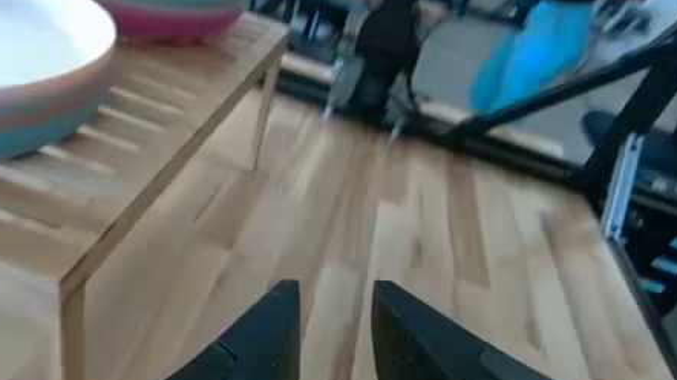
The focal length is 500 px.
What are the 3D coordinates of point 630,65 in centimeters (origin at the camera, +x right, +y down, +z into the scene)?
(38.9, -16.6, 70.5)

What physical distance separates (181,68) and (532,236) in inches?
19.17

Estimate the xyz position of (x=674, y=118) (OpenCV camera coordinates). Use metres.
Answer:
(1.324, -0.278, 2.082)

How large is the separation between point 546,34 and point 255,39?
60.23 inches

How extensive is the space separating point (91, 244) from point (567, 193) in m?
0.745

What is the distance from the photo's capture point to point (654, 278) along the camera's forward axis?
847mm

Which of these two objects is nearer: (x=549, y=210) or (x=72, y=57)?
(x=72, y=57)

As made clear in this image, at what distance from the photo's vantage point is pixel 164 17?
0.356 m

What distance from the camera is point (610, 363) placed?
1.621 feet

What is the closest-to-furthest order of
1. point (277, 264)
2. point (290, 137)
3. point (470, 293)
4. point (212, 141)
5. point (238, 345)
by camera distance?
point (238, 345) < point (277, 264) < point (470, 293) < point (212, 141) < point (290, 137)

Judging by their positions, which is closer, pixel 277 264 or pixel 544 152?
pixel 277 264

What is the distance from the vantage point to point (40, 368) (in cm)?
31.5

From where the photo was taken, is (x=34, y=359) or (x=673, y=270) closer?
(x=34, y=359)

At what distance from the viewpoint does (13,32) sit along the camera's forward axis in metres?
0.277

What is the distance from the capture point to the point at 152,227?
461mm

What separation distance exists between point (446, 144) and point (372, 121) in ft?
0.394

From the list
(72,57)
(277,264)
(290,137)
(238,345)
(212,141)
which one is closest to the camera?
(238,345)

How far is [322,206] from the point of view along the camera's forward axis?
57.2 centimetres

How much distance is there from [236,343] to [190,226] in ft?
1.404

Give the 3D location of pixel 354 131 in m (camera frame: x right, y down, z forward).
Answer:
(0.022, -0.087, 0.756)

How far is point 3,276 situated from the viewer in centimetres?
17.8

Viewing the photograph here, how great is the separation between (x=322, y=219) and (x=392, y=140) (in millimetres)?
263

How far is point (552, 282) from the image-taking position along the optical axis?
57.9 cm
